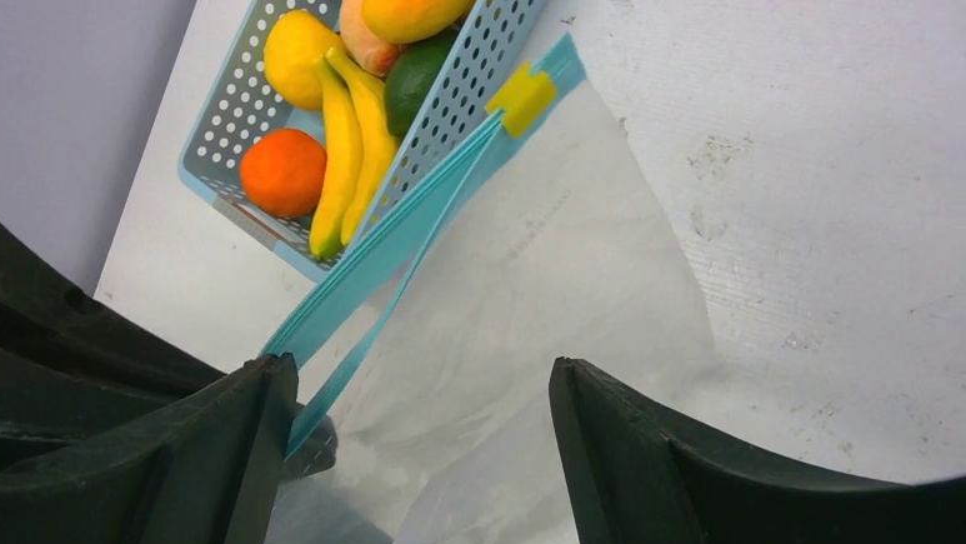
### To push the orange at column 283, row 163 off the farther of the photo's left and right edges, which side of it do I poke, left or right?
left

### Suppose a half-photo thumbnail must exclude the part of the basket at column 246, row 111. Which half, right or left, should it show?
right

